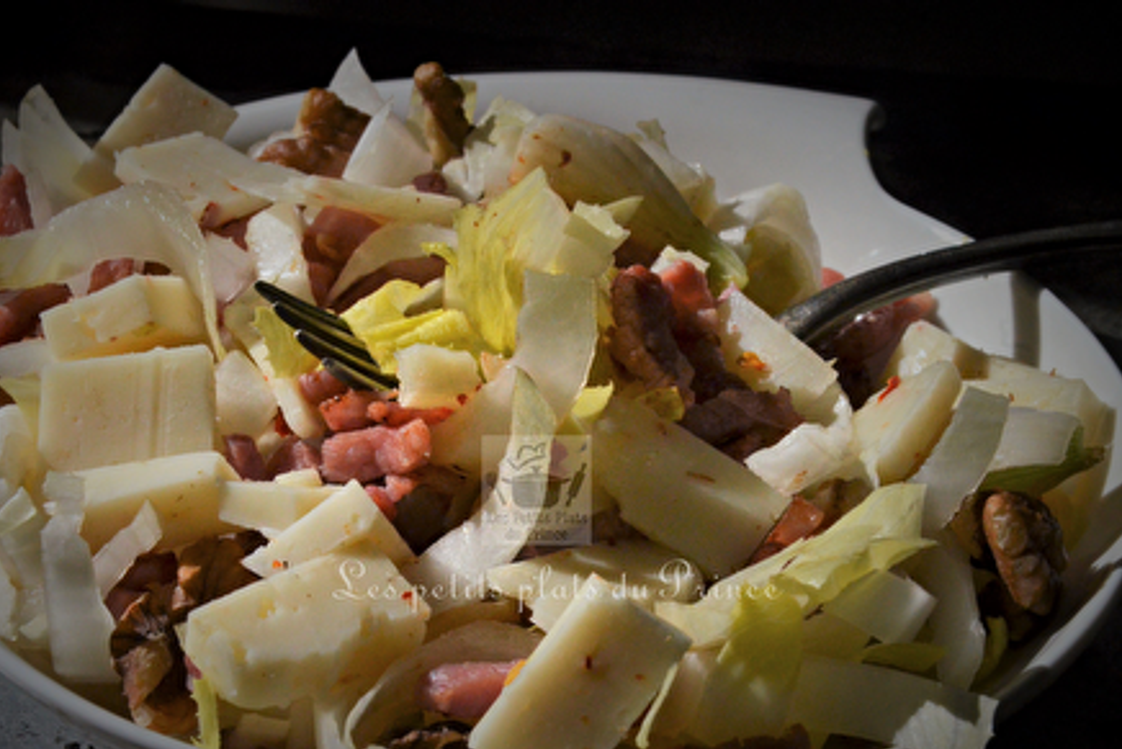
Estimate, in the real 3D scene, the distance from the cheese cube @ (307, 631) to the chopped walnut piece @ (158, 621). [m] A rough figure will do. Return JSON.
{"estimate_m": 0.02}
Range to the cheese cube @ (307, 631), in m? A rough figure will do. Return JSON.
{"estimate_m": 0.19}
